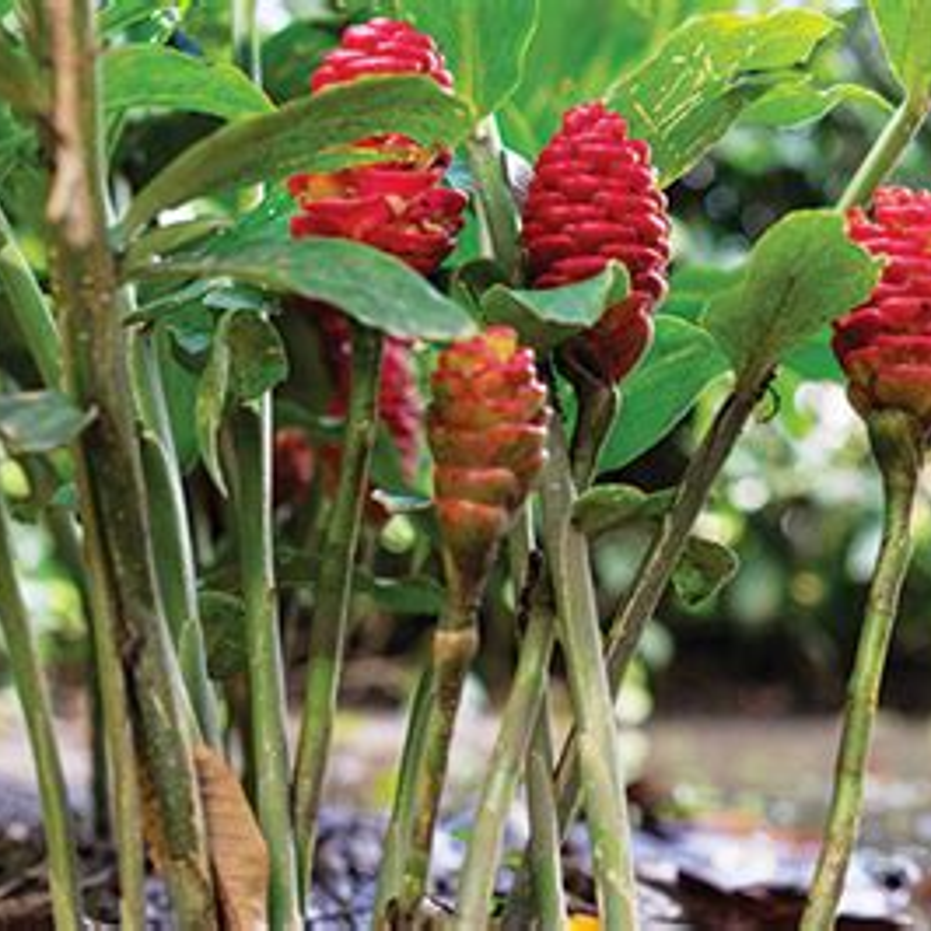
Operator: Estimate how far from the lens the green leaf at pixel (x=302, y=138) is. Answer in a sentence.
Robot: The green leaf at pixel (x=302, y=138) is at a depth of 92.0 centimeters.
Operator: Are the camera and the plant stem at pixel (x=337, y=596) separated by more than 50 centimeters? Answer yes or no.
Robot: yes
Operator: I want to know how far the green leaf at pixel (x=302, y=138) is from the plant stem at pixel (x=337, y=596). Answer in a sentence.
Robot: The plant stem at pixel (x=337, y=596) lies at a distance from the green leaf at pixel (x=302, y=138) of about 18.1 centimeters.
